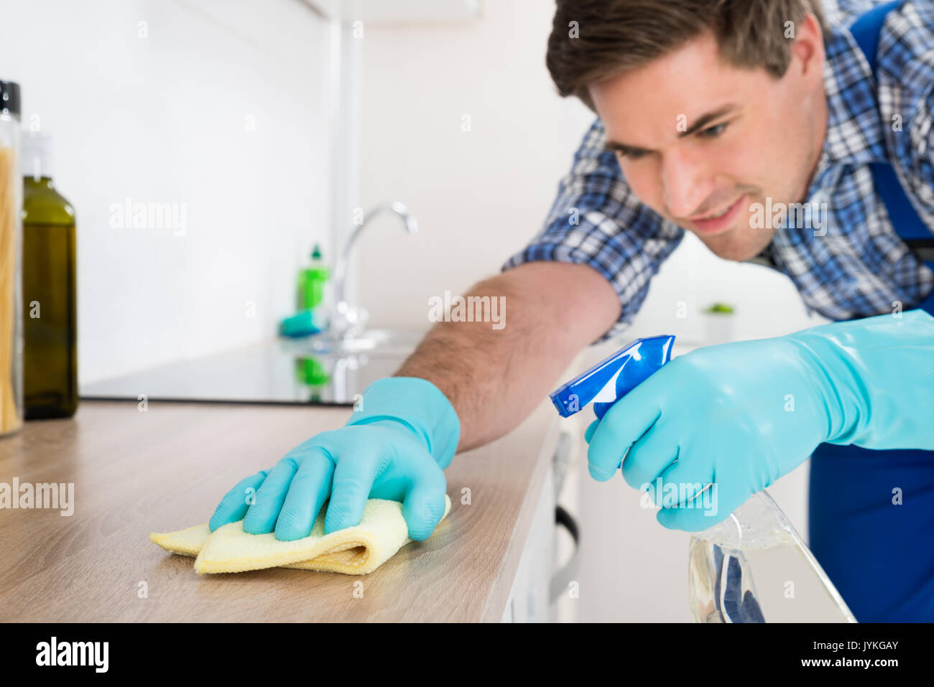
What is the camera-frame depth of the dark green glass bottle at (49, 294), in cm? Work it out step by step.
Edge pixels: (47, 136), (47, 419)
True size across the view ≈ 34.0 cm
Apparent size = 419 - 136 = 283 px
Focal length ≈ 840 px
Depth = focal length × true size / apparent size = 840 × 34.0 / 283 = 100.9 cm
